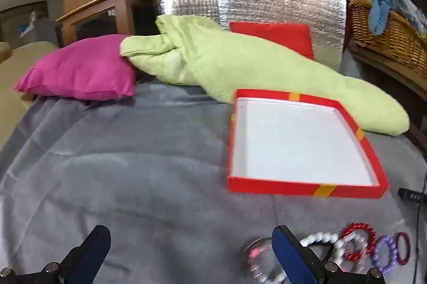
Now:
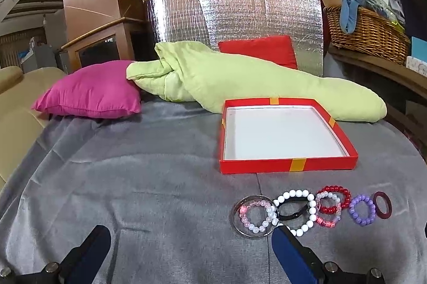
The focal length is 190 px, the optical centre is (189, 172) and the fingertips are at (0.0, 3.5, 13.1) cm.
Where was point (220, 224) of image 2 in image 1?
[223, 270]
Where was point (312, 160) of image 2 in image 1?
[341, 187]
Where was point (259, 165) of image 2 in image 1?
[279, 186]
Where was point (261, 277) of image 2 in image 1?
out of view
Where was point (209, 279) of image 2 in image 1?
out of view
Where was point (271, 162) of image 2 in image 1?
[294, 184]
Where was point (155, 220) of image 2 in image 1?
[139, 255]
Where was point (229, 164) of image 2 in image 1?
[241, 183]
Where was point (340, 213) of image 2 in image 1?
[364, 261]
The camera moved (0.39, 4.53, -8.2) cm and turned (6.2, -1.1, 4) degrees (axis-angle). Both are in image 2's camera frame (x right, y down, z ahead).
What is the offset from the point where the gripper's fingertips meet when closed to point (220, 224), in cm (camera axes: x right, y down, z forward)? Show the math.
Match in image 1: (223, 270)
Lens distortion: too large to triangulate
Depth ≈ 23.7 cm
Right of the camera ≈ 3.9 cm
Down from the camera ≈ 6.7 cm
From the fingertips = (right, down, depth) − fingertips = (3.9, 6.7, 23.7) − (0.0, 3.5, 13.1) = (3.9, 3.2, 10.6) cm
If I closed now, would that point be between the fingertips? no
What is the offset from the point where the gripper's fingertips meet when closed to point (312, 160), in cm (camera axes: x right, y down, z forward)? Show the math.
Match in image 1: (341, 187)
Lens distortion: too large to triangulate
Depth ≈ 26.8 cm
Right of the camera ≈ 20.4 cm
Down from the camera ≈ -2.0 cm
From the fingertips = (right, down, depth) − fingertips = (20.4, -2.0, 26.8) − (0.0, 3.5, 13.1) = (20.4, -5.5, 13.7) cm
If I closed now, would that point be between the fingertips? no
